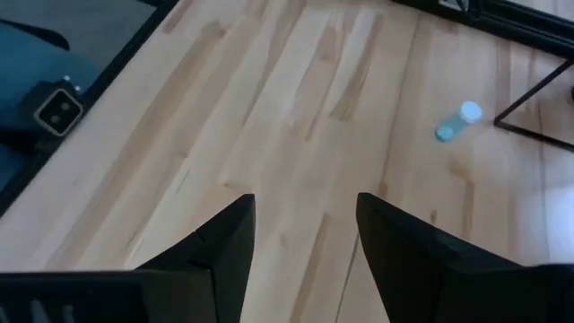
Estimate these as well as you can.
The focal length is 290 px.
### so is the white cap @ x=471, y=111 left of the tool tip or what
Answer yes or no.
no

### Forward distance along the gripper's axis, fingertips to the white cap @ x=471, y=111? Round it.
25 cm or so.

